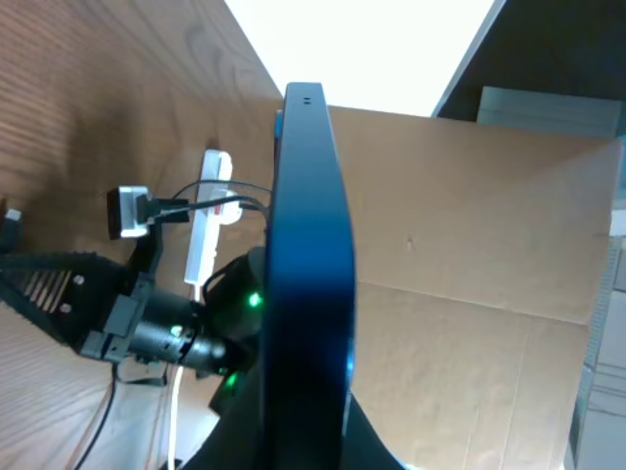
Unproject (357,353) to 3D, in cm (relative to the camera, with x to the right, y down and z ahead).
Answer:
(10.7, 28.3, 101.9)

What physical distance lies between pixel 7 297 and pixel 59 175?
0.12 m

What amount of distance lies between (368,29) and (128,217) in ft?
1.71

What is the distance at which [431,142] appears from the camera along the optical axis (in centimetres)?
98.6

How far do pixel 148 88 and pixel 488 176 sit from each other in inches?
30.34

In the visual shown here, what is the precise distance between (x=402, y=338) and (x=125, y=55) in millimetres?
829

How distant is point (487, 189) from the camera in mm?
965

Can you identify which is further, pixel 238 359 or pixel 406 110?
pixel 406 110

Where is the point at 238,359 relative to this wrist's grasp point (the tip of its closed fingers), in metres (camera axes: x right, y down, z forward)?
(-0.059, 0.072, 0.262)

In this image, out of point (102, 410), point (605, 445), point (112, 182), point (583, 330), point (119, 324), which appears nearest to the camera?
point (119, 324)

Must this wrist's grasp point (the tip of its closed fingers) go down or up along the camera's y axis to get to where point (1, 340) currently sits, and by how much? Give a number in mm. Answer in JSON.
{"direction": "down", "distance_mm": 46}

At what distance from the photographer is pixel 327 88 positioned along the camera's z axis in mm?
924

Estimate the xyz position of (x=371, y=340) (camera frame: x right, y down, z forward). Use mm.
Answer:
(137, 250, 1014)

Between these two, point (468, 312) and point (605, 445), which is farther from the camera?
point (605, 445)

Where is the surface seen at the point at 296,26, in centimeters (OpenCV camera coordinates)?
(-2.7, -33.7, 68.4)

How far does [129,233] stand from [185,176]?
0.911ft

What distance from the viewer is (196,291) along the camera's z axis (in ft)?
2.20

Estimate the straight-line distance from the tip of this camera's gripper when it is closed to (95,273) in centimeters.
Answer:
24.0

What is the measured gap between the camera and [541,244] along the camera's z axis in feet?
3.10

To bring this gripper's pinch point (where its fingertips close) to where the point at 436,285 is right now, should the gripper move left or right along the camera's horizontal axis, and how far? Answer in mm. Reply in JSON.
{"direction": "right", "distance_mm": 288}

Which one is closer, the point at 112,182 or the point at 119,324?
the point at 119,324

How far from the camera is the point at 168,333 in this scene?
320mm

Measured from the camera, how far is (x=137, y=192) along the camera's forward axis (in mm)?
320

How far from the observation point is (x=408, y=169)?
99.6 cm

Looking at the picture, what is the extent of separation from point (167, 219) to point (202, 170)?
0.30 metres

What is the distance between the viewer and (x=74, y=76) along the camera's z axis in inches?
13.27

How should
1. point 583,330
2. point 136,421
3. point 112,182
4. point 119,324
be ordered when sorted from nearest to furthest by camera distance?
point 119,324 < point 112,182 < point 136,421 < point 583,330
